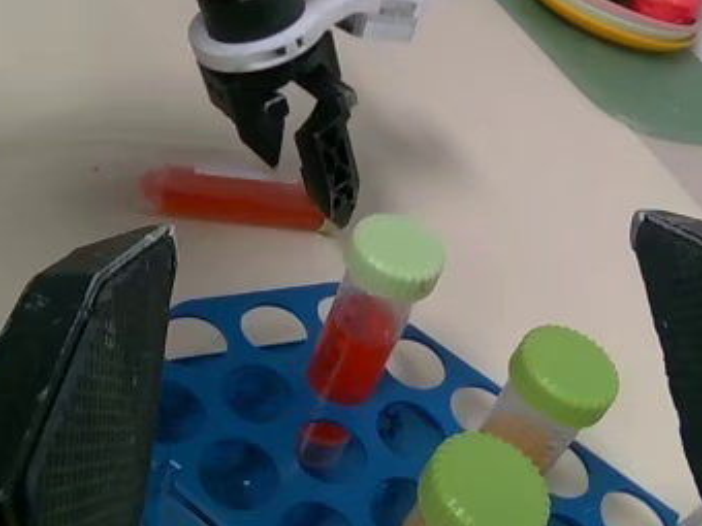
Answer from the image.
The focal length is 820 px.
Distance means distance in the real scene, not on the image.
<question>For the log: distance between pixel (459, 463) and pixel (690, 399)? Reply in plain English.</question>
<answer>Pixel (459, 463) and pixel (690, 399) sit about 13.6 cm from each other.</answer>
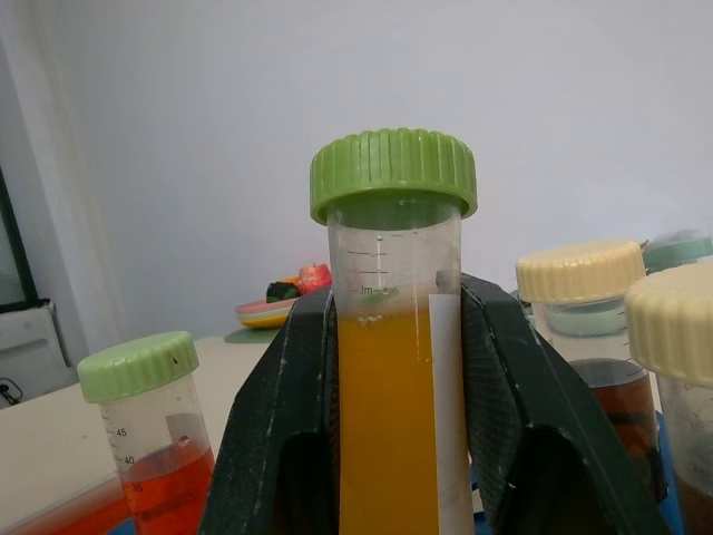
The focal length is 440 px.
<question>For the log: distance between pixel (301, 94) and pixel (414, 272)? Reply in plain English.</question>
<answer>Pixel (301, 94) and pixel (414, 272) sit about 77.6 cm from each other.</answer>
